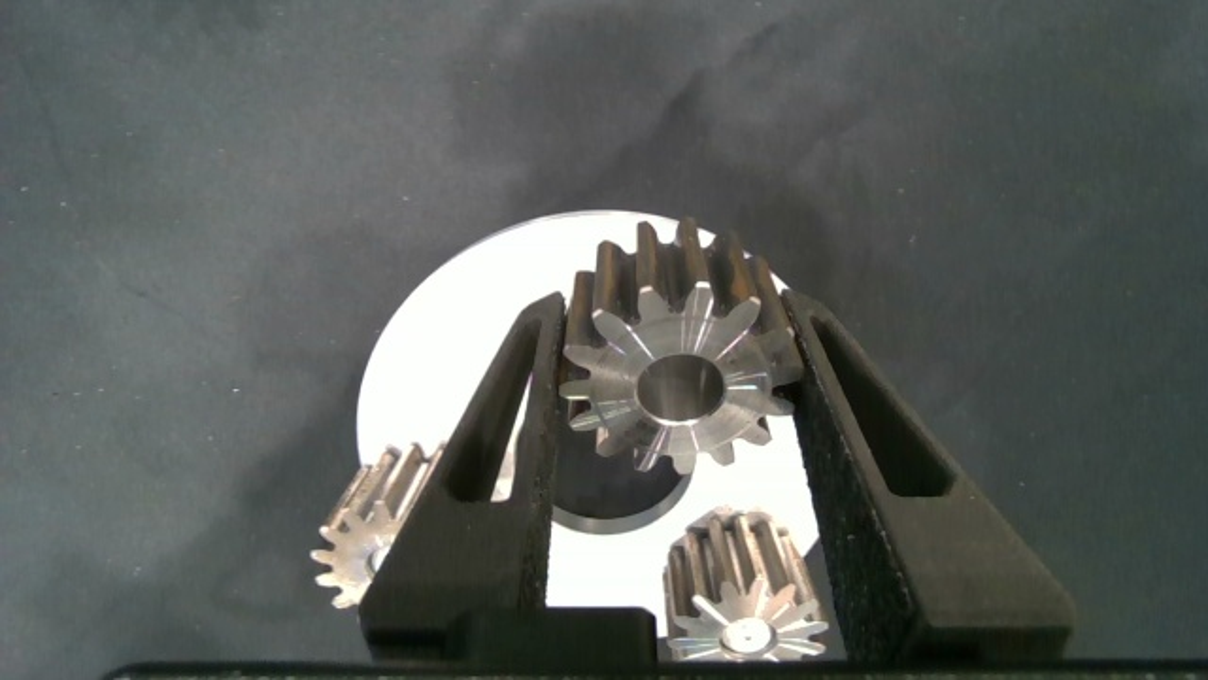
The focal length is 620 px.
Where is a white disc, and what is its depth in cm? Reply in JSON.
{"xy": [446, 329], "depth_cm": 15.9}
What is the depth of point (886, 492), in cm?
7.6
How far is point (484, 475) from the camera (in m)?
0.085
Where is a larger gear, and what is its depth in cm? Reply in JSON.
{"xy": [676, 322], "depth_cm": 9.9}
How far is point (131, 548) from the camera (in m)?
0.192
